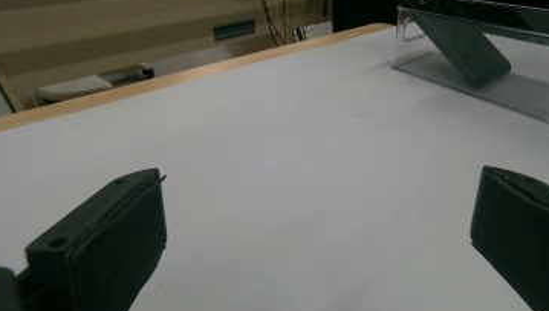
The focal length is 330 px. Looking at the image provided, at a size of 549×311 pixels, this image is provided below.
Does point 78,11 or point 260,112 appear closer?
point 260,112

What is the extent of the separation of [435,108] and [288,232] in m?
0.219

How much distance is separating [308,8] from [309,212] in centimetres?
166.7

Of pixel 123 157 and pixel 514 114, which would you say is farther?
pixel 514 114

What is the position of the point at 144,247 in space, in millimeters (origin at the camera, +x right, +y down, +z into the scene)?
(-31, 22, 81)

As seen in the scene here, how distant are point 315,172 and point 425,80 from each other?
22.2 centimetres

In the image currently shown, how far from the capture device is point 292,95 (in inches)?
14.54

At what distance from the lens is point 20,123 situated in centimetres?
38.8

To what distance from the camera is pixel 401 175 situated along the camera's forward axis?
0.246 metres

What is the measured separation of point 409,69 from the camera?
402 millimetres

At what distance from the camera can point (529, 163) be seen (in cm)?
25.0

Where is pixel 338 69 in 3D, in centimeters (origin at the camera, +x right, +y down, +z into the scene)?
(8.3, -11.1, 42.9)

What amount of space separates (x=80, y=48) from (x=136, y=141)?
3.851 ft

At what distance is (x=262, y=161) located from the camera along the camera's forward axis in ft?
0.887

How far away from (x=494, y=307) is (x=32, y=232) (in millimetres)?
274

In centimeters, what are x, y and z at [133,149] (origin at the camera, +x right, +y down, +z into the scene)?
(-12.4, -0.5, 29.6)

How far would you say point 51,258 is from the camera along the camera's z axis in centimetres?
5.6

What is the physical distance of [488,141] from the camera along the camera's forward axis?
276 mm

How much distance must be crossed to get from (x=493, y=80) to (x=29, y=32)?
1367 mm

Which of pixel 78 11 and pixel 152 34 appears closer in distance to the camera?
pixel 78 11

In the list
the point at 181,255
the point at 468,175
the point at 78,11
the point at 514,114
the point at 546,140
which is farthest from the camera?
the point at 78,11

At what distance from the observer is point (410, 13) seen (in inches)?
14.67

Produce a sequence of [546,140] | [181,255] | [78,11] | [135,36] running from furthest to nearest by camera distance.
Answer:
[135,36] > [78,11] > [546,140] > [181,255]
